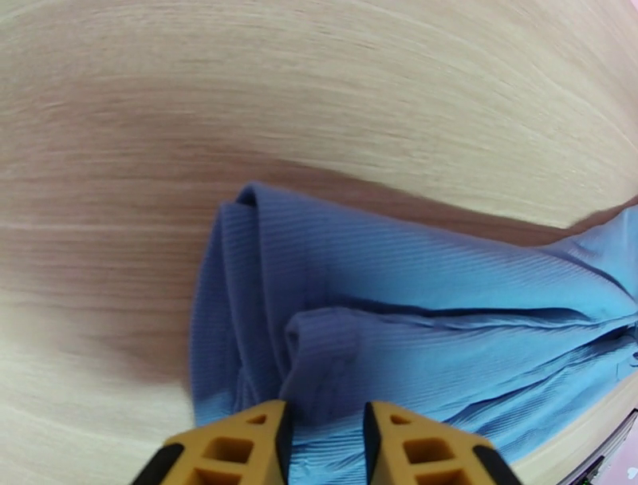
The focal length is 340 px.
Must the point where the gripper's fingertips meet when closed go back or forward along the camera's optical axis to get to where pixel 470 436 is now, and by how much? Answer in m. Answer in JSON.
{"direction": "back", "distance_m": 0.025}

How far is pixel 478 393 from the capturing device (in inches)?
4.94

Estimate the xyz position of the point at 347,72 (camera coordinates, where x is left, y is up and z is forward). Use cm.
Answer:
(-0.8, 5.9, 10.1)

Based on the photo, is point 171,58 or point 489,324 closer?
point 171,58

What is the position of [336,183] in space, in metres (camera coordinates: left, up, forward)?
(-0.004, 0.021, 0.106)

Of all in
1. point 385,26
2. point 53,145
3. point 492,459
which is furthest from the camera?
point 385,26

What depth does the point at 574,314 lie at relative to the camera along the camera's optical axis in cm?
14.3

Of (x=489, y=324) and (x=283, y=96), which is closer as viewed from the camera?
(x=283, y=96)

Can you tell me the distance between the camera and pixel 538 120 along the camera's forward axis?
0.428 ft

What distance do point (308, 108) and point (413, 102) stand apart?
0.040m

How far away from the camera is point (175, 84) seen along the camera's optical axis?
0.284 feet

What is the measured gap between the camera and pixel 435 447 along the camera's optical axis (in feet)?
0.225

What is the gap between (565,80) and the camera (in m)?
0.135

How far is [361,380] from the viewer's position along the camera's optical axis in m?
0.101

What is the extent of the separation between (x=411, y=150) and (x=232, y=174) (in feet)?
0.202

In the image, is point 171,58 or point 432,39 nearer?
point 171,58

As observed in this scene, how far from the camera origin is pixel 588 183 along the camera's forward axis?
0.496 feet

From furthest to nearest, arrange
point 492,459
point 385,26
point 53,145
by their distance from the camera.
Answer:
point 385,26 → point 53,145 → point 492,459

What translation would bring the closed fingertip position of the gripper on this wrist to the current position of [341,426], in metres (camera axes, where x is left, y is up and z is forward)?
(-0.004, -0.011, 0.010)

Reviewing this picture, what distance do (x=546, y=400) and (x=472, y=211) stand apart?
0.135 m

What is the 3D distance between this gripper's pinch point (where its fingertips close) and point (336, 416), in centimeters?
1.1

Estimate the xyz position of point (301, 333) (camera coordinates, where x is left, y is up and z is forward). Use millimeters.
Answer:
(6, -24, 94)

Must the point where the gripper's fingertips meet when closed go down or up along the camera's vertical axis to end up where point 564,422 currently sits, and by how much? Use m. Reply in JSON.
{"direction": "down", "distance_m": 0.082}

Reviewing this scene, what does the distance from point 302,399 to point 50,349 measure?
0.308 feet

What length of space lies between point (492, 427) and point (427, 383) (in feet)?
0.253

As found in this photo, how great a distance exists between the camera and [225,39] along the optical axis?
0.289 ft

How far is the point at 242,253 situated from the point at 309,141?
4.0 cm
